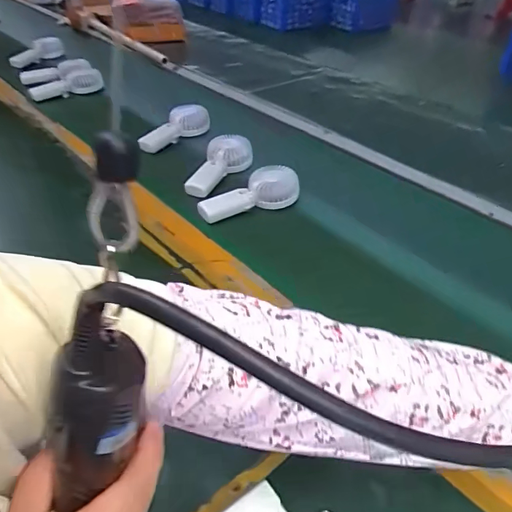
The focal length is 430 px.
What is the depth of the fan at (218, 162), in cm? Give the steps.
Edges: (184, 185), (249, 140)
Actual size ~ 15.5 cm
Size in the image = sqrt((249 - 184)**2 + (185 - 140)**2) = 79 px
Depth = focal length * actual size / size in the image = 430 * 15.5 / 79 = 84.4 cm
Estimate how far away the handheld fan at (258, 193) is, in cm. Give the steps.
Edges: (197, 204), (299, 181)
Actual size ~ 18.3 cm
Size in the image = sqrt((299 - 197)**2 + (204 - 181)**2) = 105 px
Depth = focal length * actual size / size in the image = 430 * 18.3 / 105 = 74.9 cm
